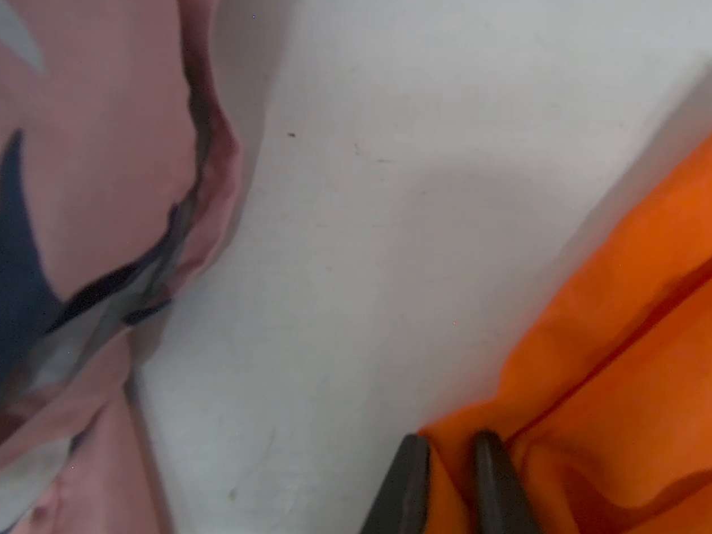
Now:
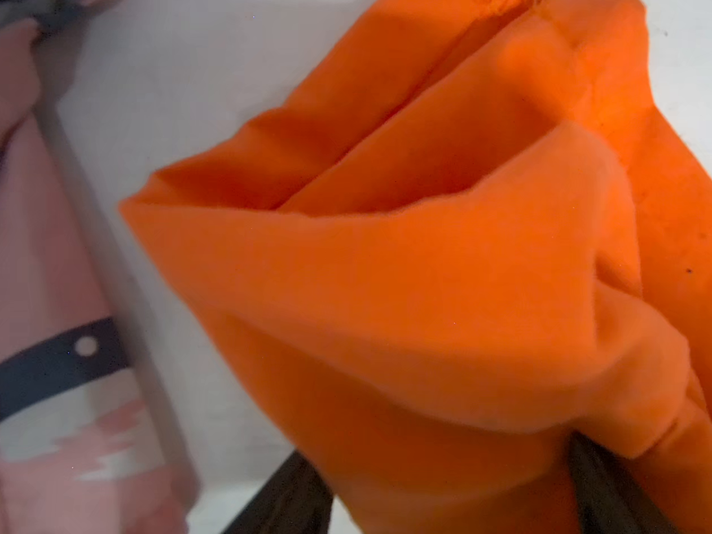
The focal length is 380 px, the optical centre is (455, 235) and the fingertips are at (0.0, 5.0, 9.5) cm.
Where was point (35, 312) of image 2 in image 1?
out of view
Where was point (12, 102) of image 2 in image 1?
[106, 391]
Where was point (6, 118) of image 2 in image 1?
[98, 404]
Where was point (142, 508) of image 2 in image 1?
out of view
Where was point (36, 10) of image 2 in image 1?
[132, 305]
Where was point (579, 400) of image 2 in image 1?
out of view
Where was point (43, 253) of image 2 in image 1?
out of view
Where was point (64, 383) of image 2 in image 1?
out of view
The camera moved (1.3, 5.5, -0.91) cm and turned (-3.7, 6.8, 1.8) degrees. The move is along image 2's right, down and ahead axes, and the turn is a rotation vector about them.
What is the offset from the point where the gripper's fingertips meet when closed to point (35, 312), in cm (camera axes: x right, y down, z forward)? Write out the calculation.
Match in image 1: out of view, so can't triangulate
Depth: about 8.3 cm
Right of the camera = (x - centre x) * depth / focal length = (35 - 455) * 8.3 / 380 = -9.2 cm
Down from the camera = (y - centre y) * depth / focal length = (312 - 235) * 8.3 / 380 = 1.7 cm
Offset = (right, down, depth) - fingertips = (-9.2, 1.7, 8.3) - (0.0, 5.0, 9.5) = (-9.2, -3.3, -1.2) cm
Between the fingers? no
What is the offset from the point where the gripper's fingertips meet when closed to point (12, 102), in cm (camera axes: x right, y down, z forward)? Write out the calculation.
Match in image 1: (106, 391)
Lens distortion: small
With the camera's turn undone = (106, 391) rotated by (3.7, -6.8, -1.8) degrees = (29, 393)
Disparity in y = 393 - 102 = 291 px
Pixels from centre = 393 - 235 = 158 px
Depth = (focal length * move down - pixels from centre * move ahead) / disparity = (380 * 5.5 - 158 * (-0.91)) / 291 = (2090 - (-143.78)) / 291 = 2233.78 / 291 = 7.7 cm
Right of the camera: about -9.0 cm
Down from the camera: about -2.5 cm
Offset = (right, down, depth) - fingertips = (-9.0, -2.5, 7.7) - (0.0, 5.0, 9.5) = (-9.0, -7.5, -1.8) cm
Between the fingers? no
